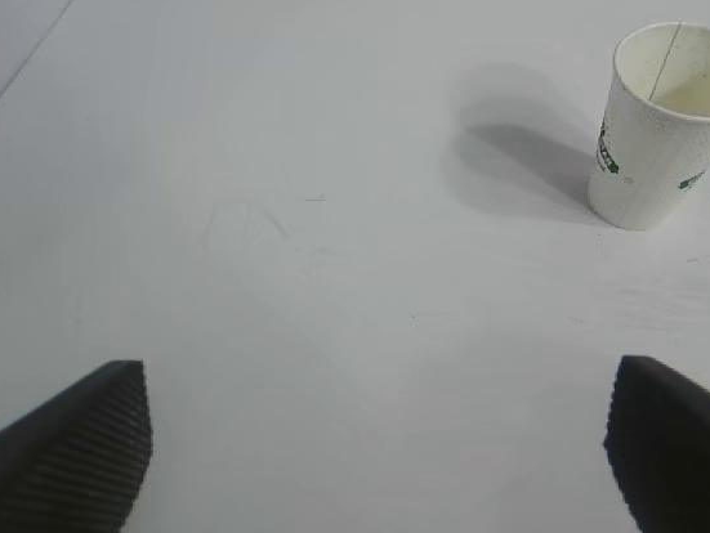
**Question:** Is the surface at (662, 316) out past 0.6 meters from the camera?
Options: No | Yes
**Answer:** No

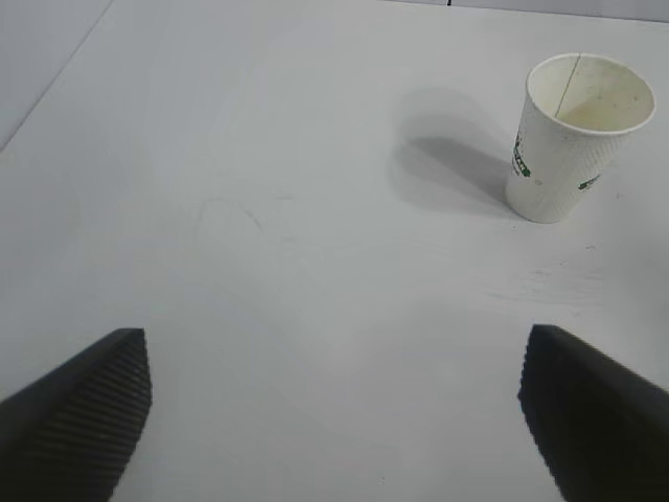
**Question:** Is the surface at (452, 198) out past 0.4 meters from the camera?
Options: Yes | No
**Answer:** Yes

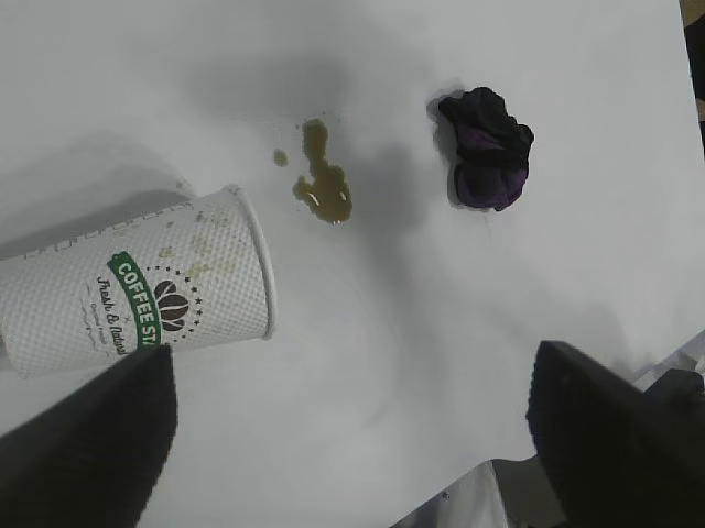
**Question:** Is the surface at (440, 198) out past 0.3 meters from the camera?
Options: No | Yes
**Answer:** Yes

